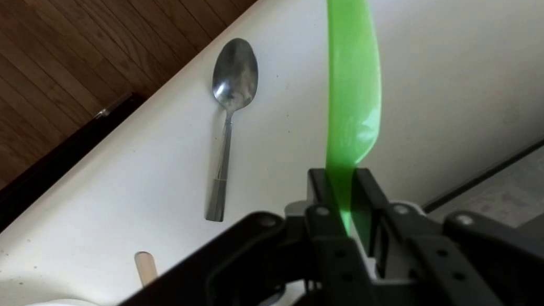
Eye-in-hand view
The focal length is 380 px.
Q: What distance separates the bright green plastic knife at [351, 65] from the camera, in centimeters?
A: ~15.2 cm
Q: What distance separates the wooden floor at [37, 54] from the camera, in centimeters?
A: ~122.2 cm
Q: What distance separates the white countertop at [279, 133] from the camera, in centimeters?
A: ~31.7 cm
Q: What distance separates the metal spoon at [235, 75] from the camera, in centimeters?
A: ~27.6 cm
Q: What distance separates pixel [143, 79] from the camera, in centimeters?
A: ~125.5 cm
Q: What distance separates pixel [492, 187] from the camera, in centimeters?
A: ~26.3 cm
